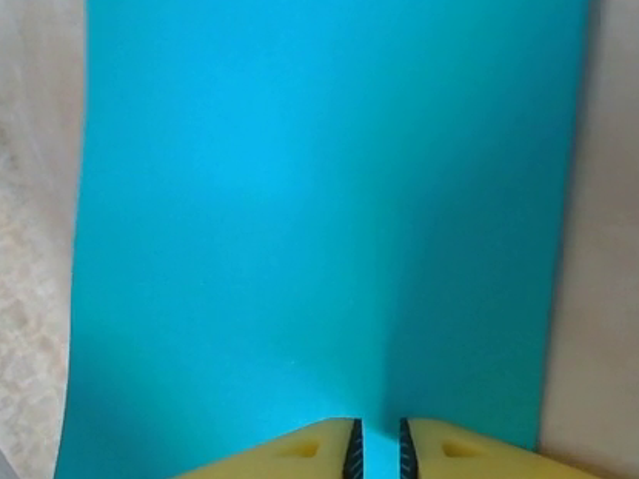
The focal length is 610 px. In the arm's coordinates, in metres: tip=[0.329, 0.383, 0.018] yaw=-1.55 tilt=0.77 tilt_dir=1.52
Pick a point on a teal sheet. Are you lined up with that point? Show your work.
Teal sheet: pixel (336, 30)
Where the gripper would land if it went straight down: (391, 439)
Gap right in the picture ≈ -0.010 m
Gap up in the picture ≈ 0.061 m
Picture right, in the arm's axes = (cos(yaw), sin(yaw)) = (cos(-1.55), sin(-1.55)) = (0.021, -1.000)
Picture up, in the arm's axes = (-sin(yaw), cos(yaw)) = (1.000, 0.021)
Move = gap right * picture right + gap up * picture up = -0.010 * (0.021, -1.000) + 0.061 * (1.000, 0.021) = (0.061, 0.011) m
Goal = tip + move = (0.329, 0.383) + (0.061, 0.011) = (0.390, 0.394) m
Distance to move = sqrt(0.061^2 + 0.011^2) = 0.062 m
Lined up (within 0.02 m)? 0.062 >= 0.02, so no
